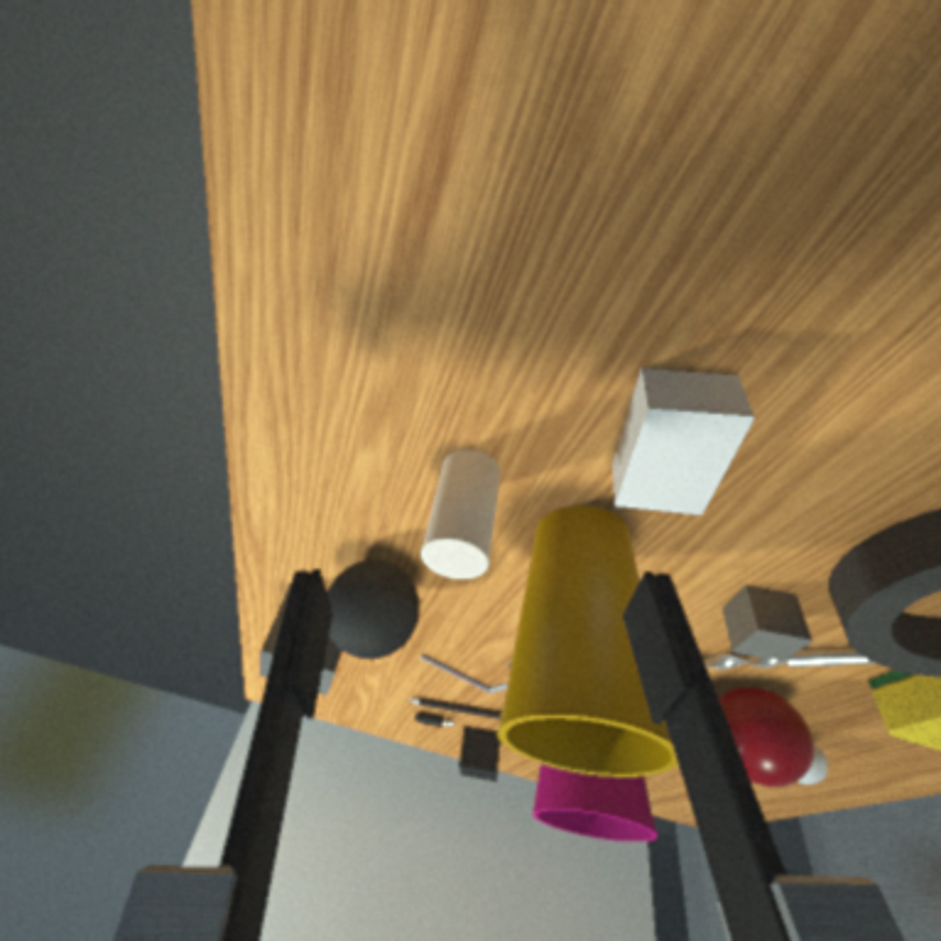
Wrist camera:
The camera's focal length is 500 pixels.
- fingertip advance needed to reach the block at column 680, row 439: 64 mm
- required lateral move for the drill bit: Right
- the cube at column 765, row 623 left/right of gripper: Right
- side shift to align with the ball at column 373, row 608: Left by 45 mm
